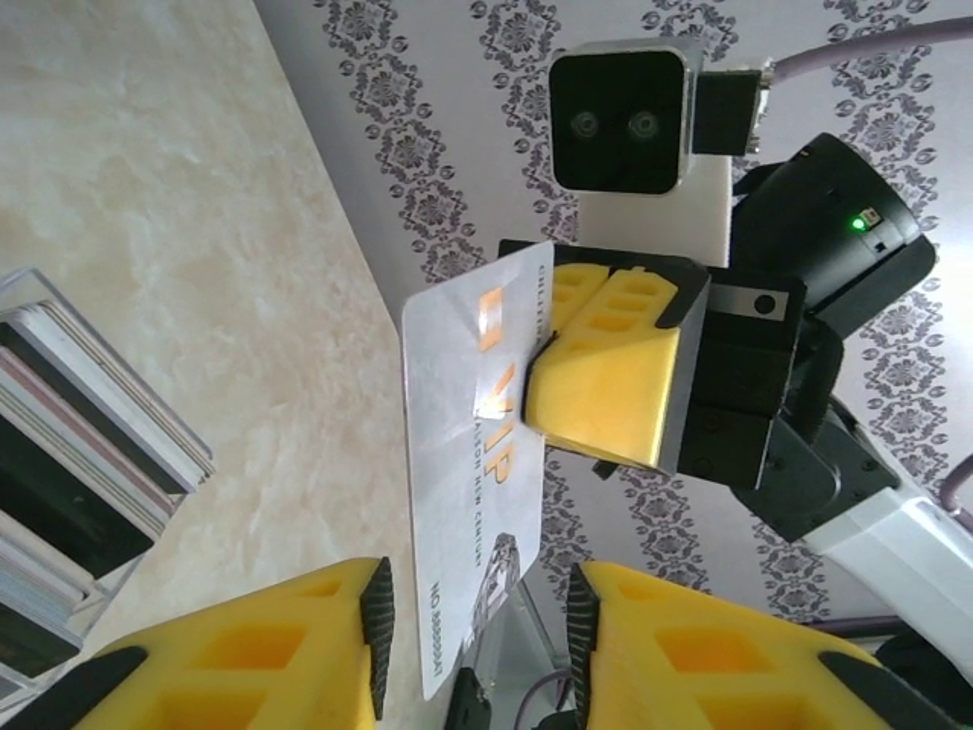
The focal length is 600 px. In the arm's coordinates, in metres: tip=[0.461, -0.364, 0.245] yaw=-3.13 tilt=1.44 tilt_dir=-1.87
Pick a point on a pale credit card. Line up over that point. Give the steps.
Pale credit card: at (464, 457)
Spot straight below the gripper: left of the image
Gap right in the image ≈ -0.001 m
Gap up in the image ≈ 0.027 m
Image right, in the arm's axes = (cos(yaw), sin(yaw)) = (cos(-3.13), sin(-3.13)) = (-1.000, -0.012)
Image up, in the arm's axes = (-sin(yaw), cos(yaw)) = (0.012, -1.000)
Move = gap right × image right + gap up × image up = -0.001 × (-1.000, -0.012) + 0.027 × (0.012, -1.000) = (0.001, -0.027) m
Target = tip + move = (0.461, -0.364) + (0.001, -0.027) = (0.462, -0.391) m
Distance to move = √(0.001² + (-0.027)²) = 0.027 m
Lined up before moving (within 0.02 m)? 0.027 ≥ 0.02, so no
